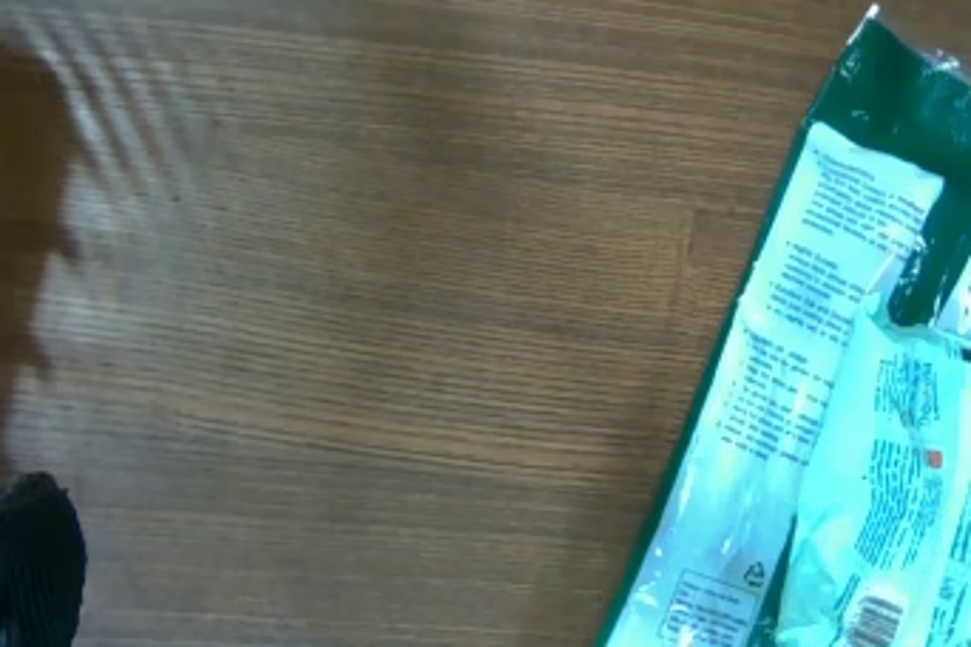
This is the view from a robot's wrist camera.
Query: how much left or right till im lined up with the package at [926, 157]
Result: Around 11.5 centimetres right.
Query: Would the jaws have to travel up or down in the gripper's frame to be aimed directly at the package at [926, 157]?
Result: The gripper should go down.
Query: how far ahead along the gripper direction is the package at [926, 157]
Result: 22.9 centimetres.
